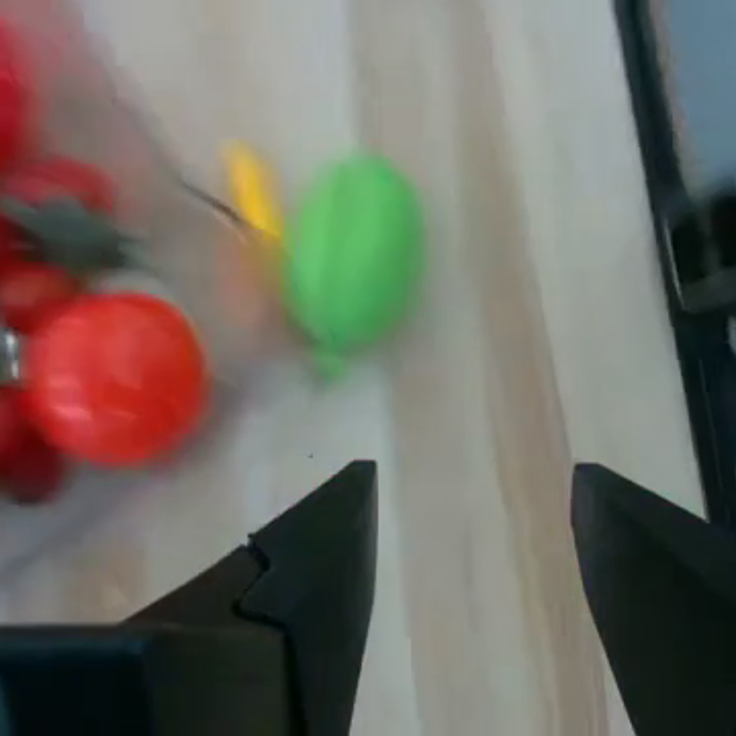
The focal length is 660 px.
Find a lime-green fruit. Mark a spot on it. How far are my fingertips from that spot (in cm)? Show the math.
Where the fingertips would meet: at (477, 490), depth ≈ 11.0 cm
Lime-green fruit: at (354, 234), depth ≈ 22.4 cm
Forward = object depth − fingertip depth = 22.4 − 11.0 = 11.4 cm
Right of the fingertips ≈ -3.1 cm
Down from the fingertips ≈ -6.7 cm
Total distance = √(forward² + right² + down²) = √(11.4² + (-3.1)² + (-6.7)²) = 13.6 cm
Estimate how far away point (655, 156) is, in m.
0.326
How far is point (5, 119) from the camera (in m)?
0.194
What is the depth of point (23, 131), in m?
0.201
